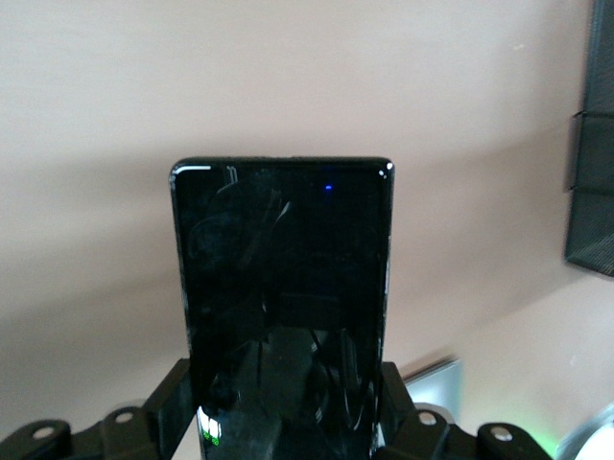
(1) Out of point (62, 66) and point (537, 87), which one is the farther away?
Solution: Point (537, 87)
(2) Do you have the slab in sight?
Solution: Yes
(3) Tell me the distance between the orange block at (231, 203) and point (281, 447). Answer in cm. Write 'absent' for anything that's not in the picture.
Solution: absent
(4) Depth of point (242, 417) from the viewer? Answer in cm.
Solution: 14.2cm
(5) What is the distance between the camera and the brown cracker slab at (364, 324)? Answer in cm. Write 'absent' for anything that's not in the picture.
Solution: absent
